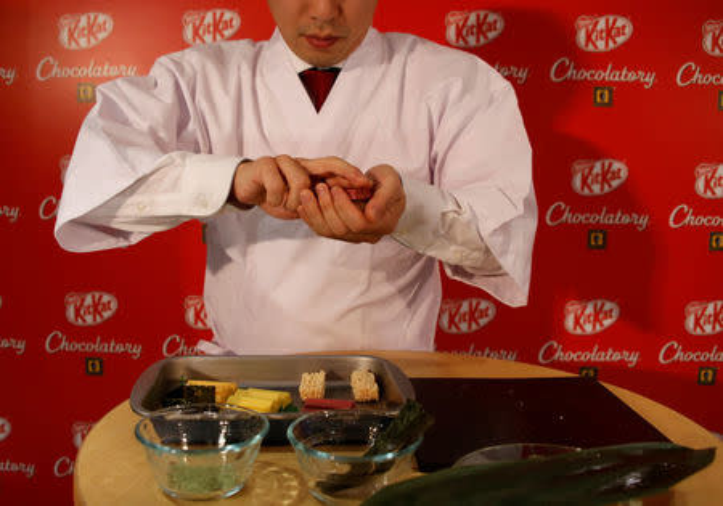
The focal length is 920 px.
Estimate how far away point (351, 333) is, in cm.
141.2
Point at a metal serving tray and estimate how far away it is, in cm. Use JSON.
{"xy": [275, 381], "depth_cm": 109.8}
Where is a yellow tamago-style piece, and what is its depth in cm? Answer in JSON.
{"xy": [217, 387], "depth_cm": 101.5}
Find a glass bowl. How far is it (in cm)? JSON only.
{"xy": [201, 448], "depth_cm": 88.5}
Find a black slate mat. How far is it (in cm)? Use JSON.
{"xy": [521, 416], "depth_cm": 102.7}
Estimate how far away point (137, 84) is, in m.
1.35
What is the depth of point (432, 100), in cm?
141.4
